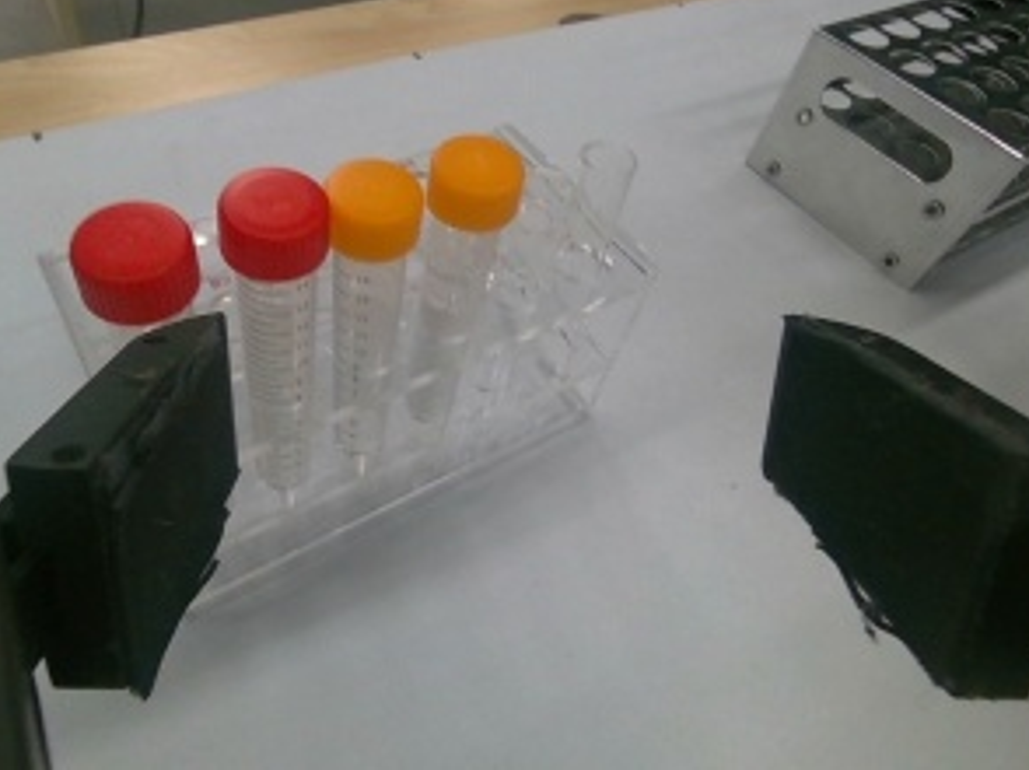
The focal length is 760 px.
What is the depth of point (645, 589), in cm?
23.5
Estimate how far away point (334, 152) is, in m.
0.36
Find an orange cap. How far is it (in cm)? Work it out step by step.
Position in the image: (376, 190)
Edge pixels: (374, 159), (374, 260)
Span in the image = 260 − 159 = 101 px
Physical span ≈ 2.2 cm
Distance from the camera = focal length × physical span / span in the image = 760 × 2.2 / 101 = 16.6 cm
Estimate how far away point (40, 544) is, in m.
0.07
